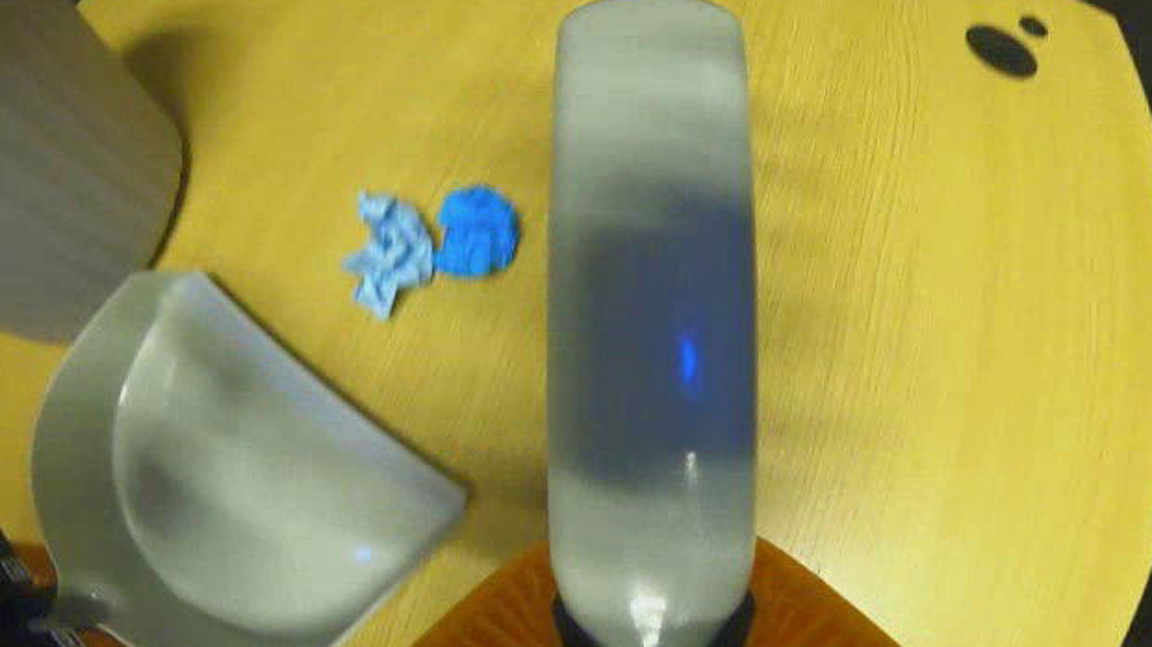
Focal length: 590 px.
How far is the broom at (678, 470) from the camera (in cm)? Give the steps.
Real size: about 3.5 cm
Edge pixels: (550, 470), (755, 470)
Size in pixels = 755 - 550 = 205 px
Depth = focal length * real size / size in pixels = 590 * 3.5 / 205 = 10.1 cm
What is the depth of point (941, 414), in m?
0.214
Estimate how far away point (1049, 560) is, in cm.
19.0
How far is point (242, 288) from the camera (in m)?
0.236
